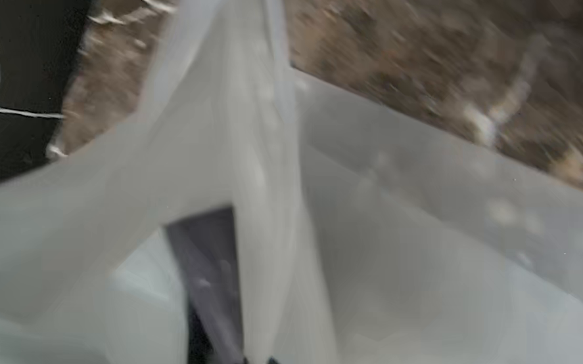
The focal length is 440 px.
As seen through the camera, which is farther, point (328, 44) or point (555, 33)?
point (328, 44)

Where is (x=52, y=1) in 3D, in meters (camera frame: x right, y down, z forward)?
(-0.299, -0.210, 0.504)

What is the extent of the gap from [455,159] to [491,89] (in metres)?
0.04

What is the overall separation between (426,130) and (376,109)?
0.107 ft

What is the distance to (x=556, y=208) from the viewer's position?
21.7 centimetres

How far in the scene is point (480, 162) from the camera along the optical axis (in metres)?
0.24

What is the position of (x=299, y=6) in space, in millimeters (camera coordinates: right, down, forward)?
(5, -119, 312)

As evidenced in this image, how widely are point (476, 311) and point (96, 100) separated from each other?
0.41 m

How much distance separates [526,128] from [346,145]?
0.318 feet

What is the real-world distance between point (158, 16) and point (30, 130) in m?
0.26

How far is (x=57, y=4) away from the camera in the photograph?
50.9 cm

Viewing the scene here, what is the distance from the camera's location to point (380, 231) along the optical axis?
265mm

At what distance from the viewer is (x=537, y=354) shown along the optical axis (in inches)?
8.58

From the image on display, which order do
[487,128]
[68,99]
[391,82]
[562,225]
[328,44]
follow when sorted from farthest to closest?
[68,99]
[328,44]
[391,82]
[487,128]
[562,225]

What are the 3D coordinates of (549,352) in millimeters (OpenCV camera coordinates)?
(111, 67, 215)

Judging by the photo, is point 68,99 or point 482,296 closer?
point 482,296

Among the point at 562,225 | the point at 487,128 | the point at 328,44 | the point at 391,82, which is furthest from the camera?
the point at 328,44

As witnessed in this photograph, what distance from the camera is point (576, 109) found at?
0.21 meters

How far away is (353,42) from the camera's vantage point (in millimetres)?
284

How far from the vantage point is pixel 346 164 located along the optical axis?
0.28 meters

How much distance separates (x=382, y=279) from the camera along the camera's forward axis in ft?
0.86

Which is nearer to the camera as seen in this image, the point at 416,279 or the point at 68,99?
the point at 416,279

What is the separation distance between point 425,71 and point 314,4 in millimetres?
96
